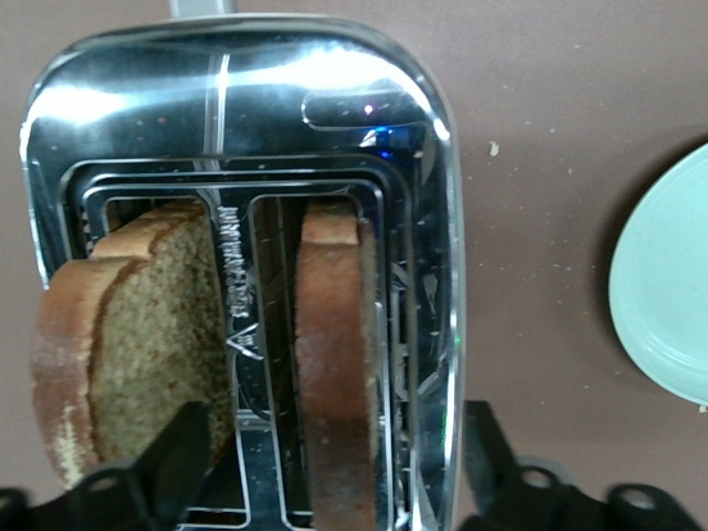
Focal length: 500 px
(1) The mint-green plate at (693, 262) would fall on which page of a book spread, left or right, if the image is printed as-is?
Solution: right
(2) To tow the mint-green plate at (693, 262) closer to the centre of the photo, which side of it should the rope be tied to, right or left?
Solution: left
